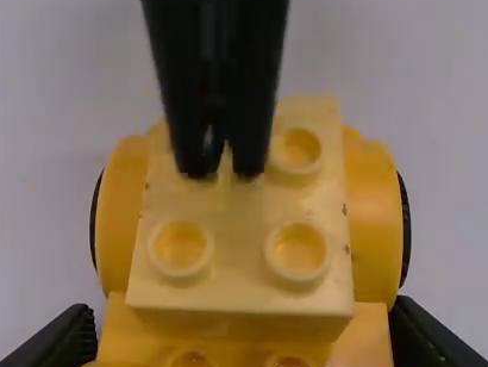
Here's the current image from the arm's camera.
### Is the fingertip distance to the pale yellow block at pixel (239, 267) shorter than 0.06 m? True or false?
true

